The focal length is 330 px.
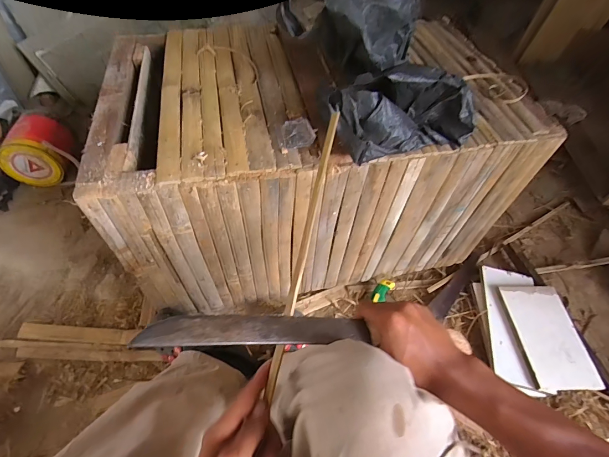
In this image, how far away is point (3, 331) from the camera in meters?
0.745

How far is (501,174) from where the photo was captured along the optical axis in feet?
2.005

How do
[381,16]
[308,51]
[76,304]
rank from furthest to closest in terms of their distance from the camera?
[76,304]
[308,51]
[381,16]

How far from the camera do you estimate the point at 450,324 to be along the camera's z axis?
81.2 cm

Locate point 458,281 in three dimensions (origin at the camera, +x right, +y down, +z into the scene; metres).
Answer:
(0.400, 0.139, 0.877)

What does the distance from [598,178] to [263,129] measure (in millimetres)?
1200

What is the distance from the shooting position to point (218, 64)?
2.151ft

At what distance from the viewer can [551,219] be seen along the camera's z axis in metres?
1.069

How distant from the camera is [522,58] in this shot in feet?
5.516

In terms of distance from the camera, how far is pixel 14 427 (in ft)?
2.121

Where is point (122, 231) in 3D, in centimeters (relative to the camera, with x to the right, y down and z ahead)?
(-28.1, 0.5, 51.0)

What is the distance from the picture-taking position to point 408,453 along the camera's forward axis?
0.793ft

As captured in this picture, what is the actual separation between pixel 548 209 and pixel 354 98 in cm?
97.3

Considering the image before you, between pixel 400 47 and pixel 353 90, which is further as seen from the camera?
pixel 400 47

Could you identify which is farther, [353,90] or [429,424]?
[353,90]

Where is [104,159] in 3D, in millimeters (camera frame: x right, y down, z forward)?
(-297, -102, 492)

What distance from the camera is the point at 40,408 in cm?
66.8

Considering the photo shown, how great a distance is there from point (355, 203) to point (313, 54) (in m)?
0.327

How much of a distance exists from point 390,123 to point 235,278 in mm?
433

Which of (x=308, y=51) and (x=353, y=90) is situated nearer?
(x=353, y=90)

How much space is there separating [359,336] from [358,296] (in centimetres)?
45.9

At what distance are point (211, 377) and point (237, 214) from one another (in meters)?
0.307

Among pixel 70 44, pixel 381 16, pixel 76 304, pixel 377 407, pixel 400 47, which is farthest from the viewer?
pixel 70 44
